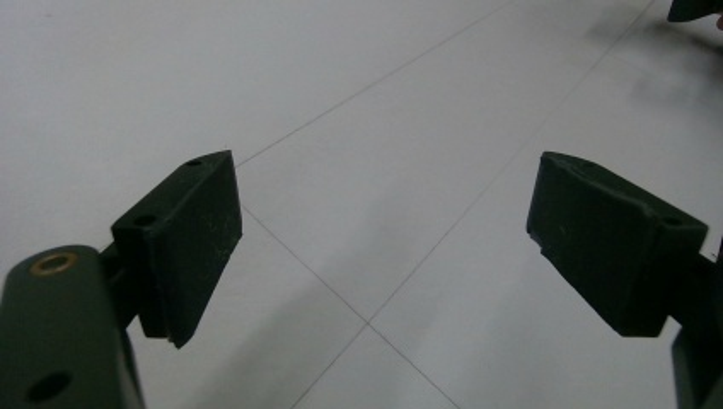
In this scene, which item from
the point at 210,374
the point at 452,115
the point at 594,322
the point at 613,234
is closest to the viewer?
the point at 613,234

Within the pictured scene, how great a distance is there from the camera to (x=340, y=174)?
0.180 m

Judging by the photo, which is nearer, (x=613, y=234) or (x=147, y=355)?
(x=613, y=234)

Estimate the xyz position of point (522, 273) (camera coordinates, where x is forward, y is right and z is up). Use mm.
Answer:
(164, 71, -31)

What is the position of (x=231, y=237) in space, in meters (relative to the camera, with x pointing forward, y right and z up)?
(0.097, -0.034, -0.009)

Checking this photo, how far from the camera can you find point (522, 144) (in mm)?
217

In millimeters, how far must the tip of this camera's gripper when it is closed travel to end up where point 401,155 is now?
90

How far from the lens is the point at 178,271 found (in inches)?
2.81

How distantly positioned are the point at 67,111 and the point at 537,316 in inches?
9.23

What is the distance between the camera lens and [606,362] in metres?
0.146

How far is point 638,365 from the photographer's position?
14.7 cm

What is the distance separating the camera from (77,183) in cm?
15.4

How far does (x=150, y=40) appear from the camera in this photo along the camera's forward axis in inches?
8.58

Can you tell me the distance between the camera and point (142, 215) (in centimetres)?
6.9

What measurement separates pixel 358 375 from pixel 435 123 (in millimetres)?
144

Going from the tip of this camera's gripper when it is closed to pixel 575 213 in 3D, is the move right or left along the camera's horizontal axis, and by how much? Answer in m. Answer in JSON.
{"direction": "right", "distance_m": 0.045}

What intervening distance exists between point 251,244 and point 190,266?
0.246 ft

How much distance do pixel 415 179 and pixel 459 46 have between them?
0.140m

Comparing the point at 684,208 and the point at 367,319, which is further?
the point at 684,208

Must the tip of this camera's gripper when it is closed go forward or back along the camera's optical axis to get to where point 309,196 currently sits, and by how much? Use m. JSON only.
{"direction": "forward", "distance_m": 0.062}

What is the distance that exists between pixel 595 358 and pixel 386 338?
8.6 cm

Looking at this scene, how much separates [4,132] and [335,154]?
14.8 cm

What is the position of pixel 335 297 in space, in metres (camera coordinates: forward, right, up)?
(0.143, -0.010, -0.036)

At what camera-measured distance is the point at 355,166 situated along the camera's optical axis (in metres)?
0.185

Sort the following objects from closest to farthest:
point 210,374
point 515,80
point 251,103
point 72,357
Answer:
point 72,357 → point 210,374 → point 251,103 → point 515,80

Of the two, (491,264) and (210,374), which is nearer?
(210,374)

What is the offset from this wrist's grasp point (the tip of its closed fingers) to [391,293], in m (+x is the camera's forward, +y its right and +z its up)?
(0.040, 0.007, -0.040)
